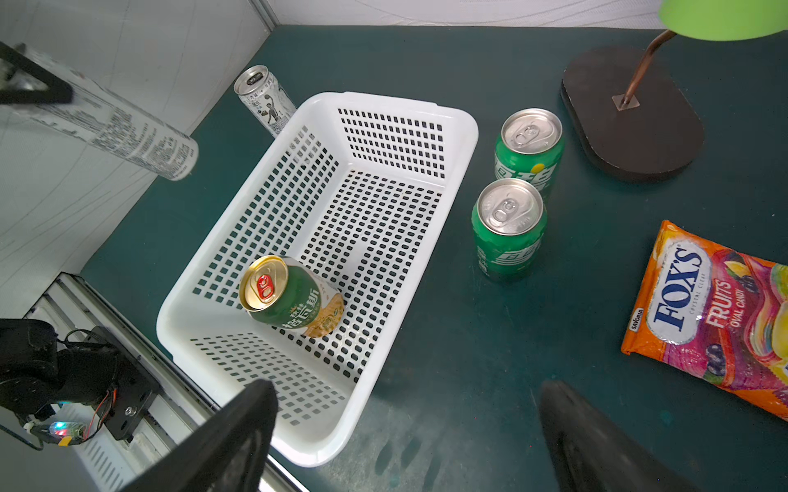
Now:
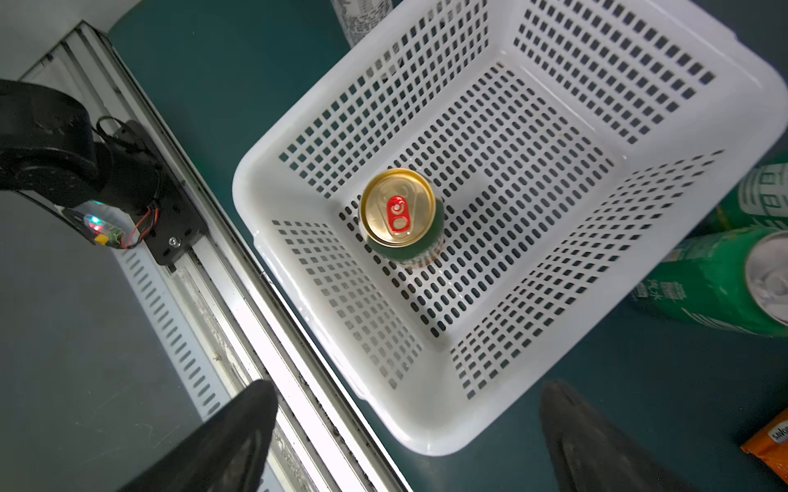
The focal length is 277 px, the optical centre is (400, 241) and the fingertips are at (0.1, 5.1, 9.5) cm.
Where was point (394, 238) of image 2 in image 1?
[265, 304]
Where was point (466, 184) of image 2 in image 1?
[351, 254]
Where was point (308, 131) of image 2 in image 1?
[212, 266]
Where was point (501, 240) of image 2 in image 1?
[386, 281]
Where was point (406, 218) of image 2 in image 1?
[271, 286]
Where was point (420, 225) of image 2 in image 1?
[281, 285]
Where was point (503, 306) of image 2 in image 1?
[402, 328]
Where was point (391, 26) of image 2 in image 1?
[253, 181]
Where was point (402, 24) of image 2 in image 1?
[260, 176]
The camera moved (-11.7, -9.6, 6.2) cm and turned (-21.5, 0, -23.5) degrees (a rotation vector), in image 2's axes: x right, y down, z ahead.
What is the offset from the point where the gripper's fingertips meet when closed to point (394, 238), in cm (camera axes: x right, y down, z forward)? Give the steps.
Match in image 1: (265, 304)
Lens distortion: small
Corrected for the turn = (265, 304) rotated by (21.5, 0, 23.5) degrees = (269, 141)
Shift in x = 269 − 394 = -125 px
Pixels from centre = 269 − 400 = -131 px
Depth = (focal length × move right − pixels from centre × move ahead) ÷ shift = (277 × (-11.7) − (-131) × 6.2) ÷ (-125) = (-3240.9 − (-812.2)) ÷ (-125) = -2428.7 ÷ (-125) = 19.4 cm
Right of the camera = (x − centre x) × depth ÷ focal length = (394 − 400) × 19.4 ÷ 277 = -0.4 cm
Down from the camera = (y − centre y) × depth ÷ focal length = (238 − 241) × 19.4 ÷ 277 = -0.2 cm
Offset = (right, down, depth) − fingertips = (-0.4, -0.2, 19.4) − (0.1, 5.1, 9.5) = (-0.5, -5.3, 9.9) cm
Is that point where the fingertips would close? no
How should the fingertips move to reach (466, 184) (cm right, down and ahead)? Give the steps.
Match in image 1: (351, 254)
Lens distortion: small
Corrected for the turn = (351, 254) rotated by (21.5, 0, 23.5) degrees = (369, 127)
Shift in x = 369 − 466 = -97 px
Pixels from centre = 369 − 400 = -31 px
Depth = (focal length × move right − pixels from centre × move ahead) ÷ shift = (277 × (-11.7) − (-31) × 6.2) ÷ (-97) = (-3240.9 − (-192.2)) ÷ (-97) = -3048.7 ÷ (-97) = 31.4 cm
Right of the camera ≈ 7.4 cm
Down from the camera ≈ -6.0 cm
Offset = (right, down, depth) − fingertips = (7.4, -6.0, 31.4) − (0.1, 5.1, 9.5) = (7.3, -11.1, 21.9) cm
Is that point where the fingertips would close? no
